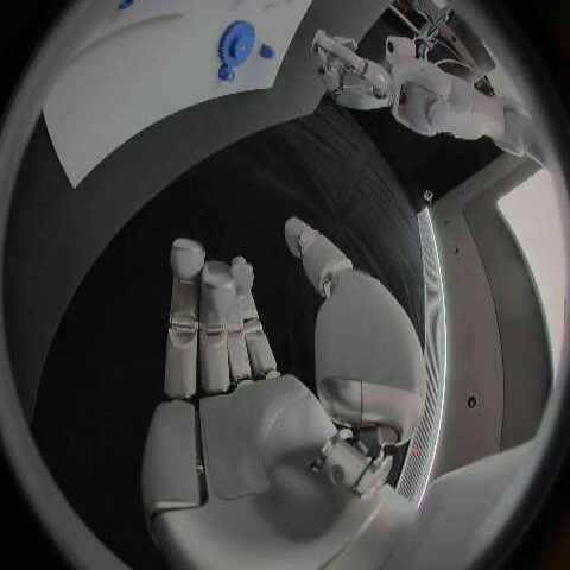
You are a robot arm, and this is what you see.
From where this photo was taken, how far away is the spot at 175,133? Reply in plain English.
Measured from the camera, the spot at 175,133 is 17.3 cm away.
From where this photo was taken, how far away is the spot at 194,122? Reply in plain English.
Measured from the camera, the spot at 194,122 is 19.0 cm away.
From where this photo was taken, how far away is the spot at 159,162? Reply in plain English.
Measured from the camera, the spot at 159,162 is 18.4 cm away.
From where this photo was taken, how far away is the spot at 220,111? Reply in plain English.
Measured from the camera, the spot at 220,111 is 21.6 cm away.
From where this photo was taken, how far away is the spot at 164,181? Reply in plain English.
Measured from the camera, the spot at 164,181 is 22.2 cm away.
